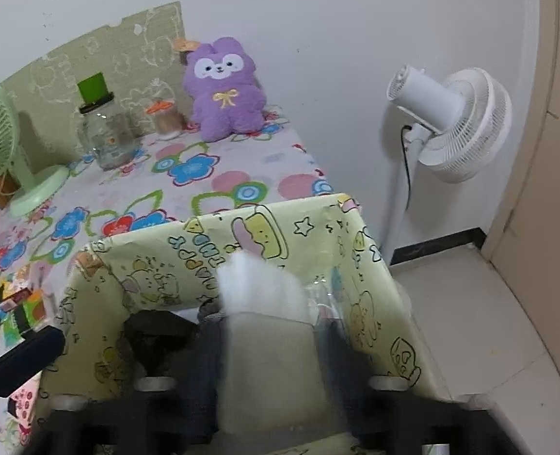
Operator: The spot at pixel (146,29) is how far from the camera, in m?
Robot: 0.473
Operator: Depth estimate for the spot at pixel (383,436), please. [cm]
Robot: 6.1
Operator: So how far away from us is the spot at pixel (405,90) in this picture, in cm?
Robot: 51.6
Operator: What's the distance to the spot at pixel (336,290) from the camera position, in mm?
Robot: 213
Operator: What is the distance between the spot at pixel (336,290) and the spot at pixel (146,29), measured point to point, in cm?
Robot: 61.4
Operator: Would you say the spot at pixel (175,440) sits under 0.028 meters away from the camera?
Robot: Nope.
